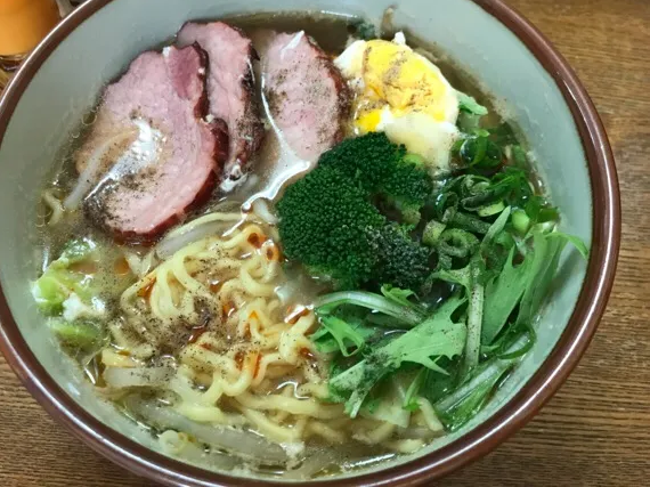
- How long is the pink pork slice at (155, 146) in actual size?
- 6.6 centimeters
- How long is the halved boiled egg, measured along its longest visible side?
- 5.0 centimeters
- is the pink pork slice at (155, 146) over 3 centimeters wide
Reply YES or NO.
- YES
